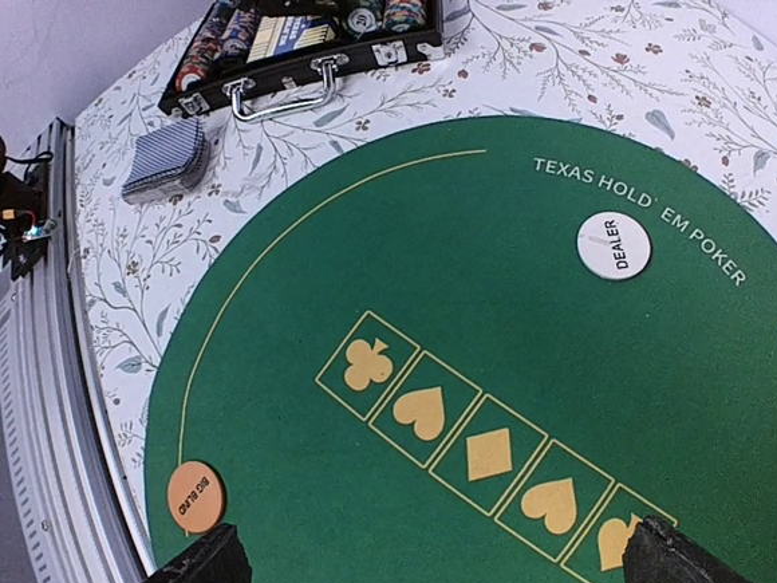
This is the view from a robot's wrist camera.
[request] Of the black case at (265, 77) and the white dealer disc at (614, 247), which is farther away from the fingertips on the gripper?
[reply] black case
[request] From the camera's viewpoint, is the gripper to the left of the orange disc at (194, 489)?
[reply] nope
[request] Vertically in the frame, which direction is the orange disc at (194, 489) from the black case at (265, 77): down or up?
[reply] down
